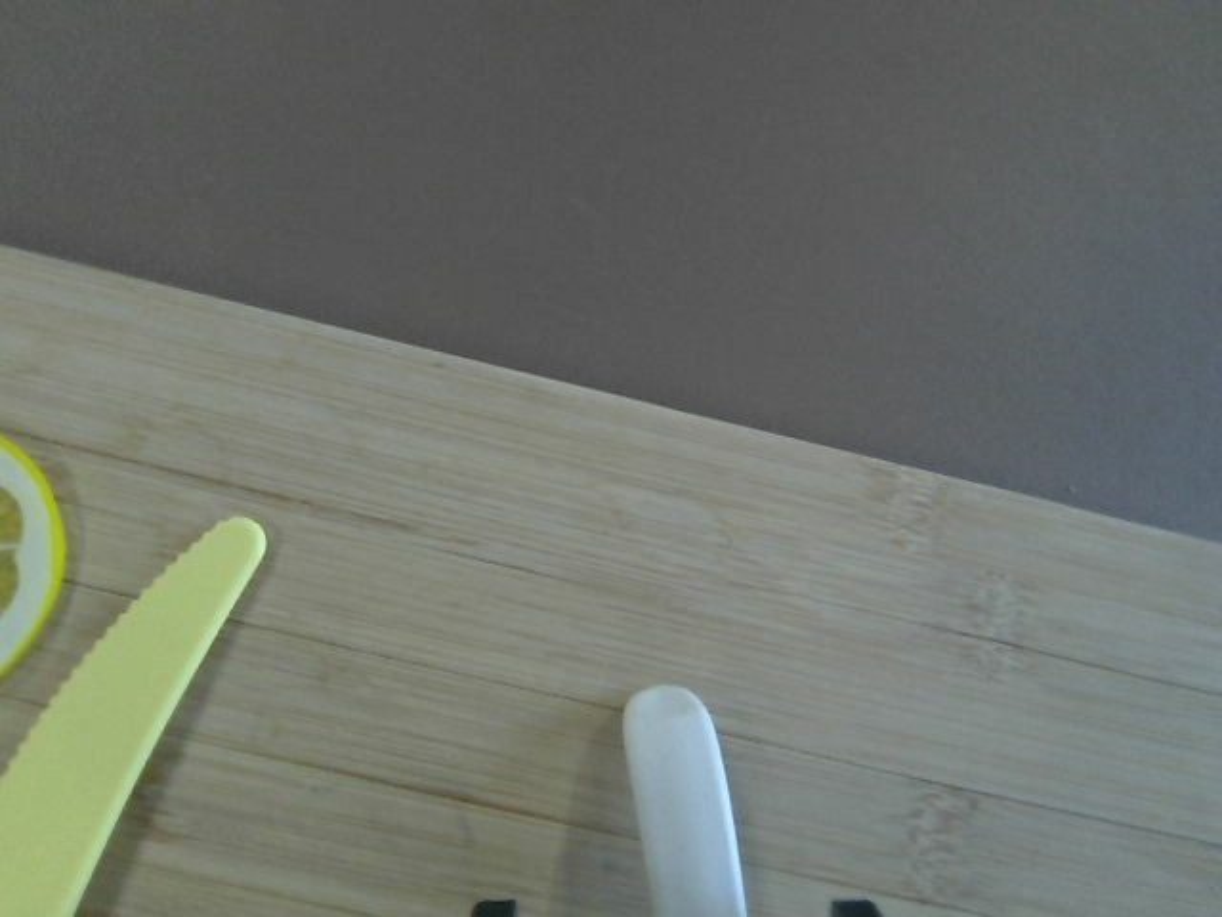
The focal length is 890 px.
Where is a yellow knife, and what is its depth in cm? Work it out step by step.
Pixel: (69, 778)
Edges: (64, 684), (160, 735)
Apparent size = √((160 - 64)² + (735 - 684)²) = 109 px
True size ≈ 2.0 cm
Distance = focal length · true size / apparent size = 890 · 2.0 / 109 = 16.3 cm
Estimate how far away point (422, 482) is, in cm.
17.9
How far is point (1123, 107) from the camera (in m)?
0.241
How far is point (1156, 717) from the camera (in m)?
0.184
